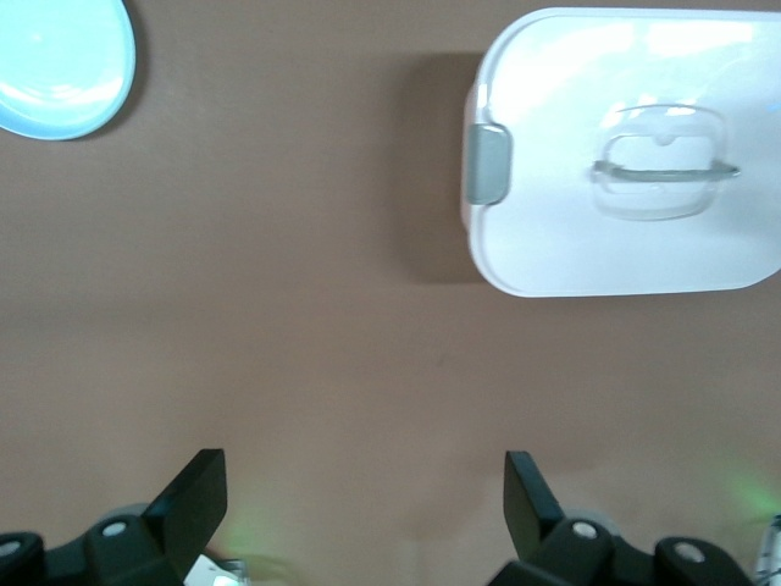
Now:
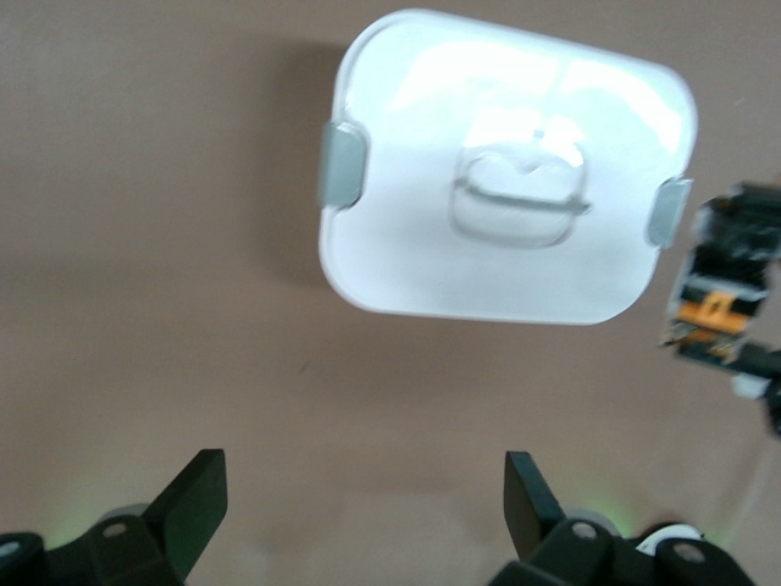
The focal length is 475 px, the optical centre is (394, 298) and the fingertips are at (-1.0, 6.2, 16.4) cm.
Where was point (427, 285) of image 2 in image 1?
[576, 268]
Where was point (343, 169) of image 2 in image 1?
[491, 166]
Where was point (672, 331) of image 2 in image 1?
out of view
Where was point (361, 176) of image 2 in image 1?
[508, 171]
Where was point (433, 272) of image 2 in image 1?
[582, 255]
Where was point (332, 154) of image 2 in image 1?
[480, 154]
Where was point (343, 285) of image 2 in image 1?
[495, 278]
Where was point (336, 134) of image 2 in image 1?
[483, 135]
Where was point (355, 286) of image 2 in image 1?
[507, 278]
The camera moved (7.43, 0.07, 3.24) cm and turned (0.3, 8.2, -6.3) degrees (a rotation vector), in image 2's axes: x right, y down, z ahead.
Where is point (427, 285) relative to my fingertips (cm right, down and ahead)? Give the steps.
In image 1: (576, 268)
Lens distortion: small
Corrected for the turn = (576, 268) rotated by (-0.3, -8.2, 6.3) degrees = (504, 287)
Disparity in x = 504 - 427 = 77 px
Pixels from centre = 504 - 394 = 110 px
Depth = (focal length * move right - pixels from centre * move ahead) / disparity = (475 * 7.43 - 110 * 3.24) / 77 = (3529.25 - 356.4) / 77 = 3172.85 / 77 = 41.2 cm
Right of the camera = (x - centre x) * depth / focal length = (427 - 394) * 41.2 / 475 = 2.9 cm
Down from the camera = (y - centre y) * depth / focal length = (285 - 298) * 41.2 / 475 = -1.1 cm
From the fingertips = (right, down, depth) - fingertips = (2.9, -1.1, 41.2) - (-1.0, 6.2, 16.4) = (3.9, -7.3, 24.8) cm
Between the fingers? no
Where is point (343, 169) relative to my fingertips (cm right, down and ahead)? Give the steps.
In image 1: (491, 166)
Lens distortion: small
Corrected for the turn = (491, 166) rotated by (-0.3, -8.2, 6.3) degrees = (435, 179)
Disparity in x = 435 - 343 = 92 px
Pixels from centre = 435 - 394 = 41 px
Depth = (focal length * move right - pixels from centre * move ahead) / disparity = (475 * 7.43 - 41 * 3.24) / 92 = (3529.25 - 132.84) / 92 = 3396.41 / 92 = 36.9 cm
Right of the camera = (x - centre x) * depth / focal length = (343 - 394) * 36.9 / 475 = -4.0 cm
Down from the camera = (y - centre y) * depth / focal length = (169 - 298) * 36.9 / 475 = -10.0 cm
From the fingertips = (right, down, depth) - fingertips = (-4.0, -10.0, 36.9) - (-1.0, 6.2, 16.4) = (-3.0, -16.2, 20.5) cm
Between the fingers? no
